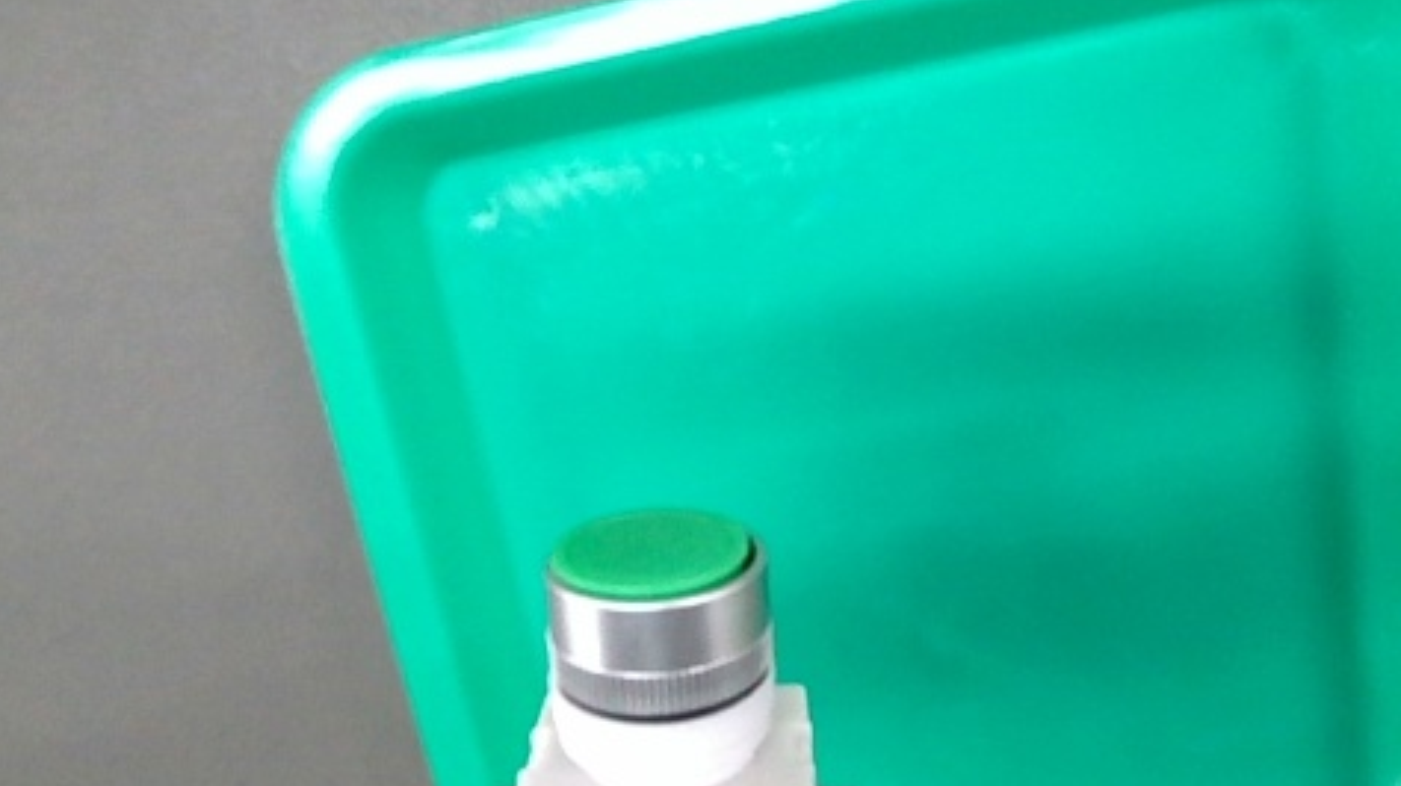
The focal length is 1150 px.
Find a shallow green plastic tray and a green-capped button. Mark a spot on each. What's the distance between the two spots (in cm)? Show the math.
Shallow green plastic tray: at (1047, 261), depth: about 27.2 cm
Green-capped button: at (633, 556), depth: about 14.0 cm
Difference in the image plane: about 10.4 cm
Depth difference = 27.2 - 14.0 = 13.2 cm
Straight-line distance = sqrt(difference in the image plane^2 + depth difference^2) = sqrt(10.4^2 + 13.2^2) = 16.8 cm
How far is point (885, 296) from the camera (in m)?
0.277
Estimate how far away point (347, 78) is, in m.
0.245
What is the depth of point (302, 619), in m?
0.309
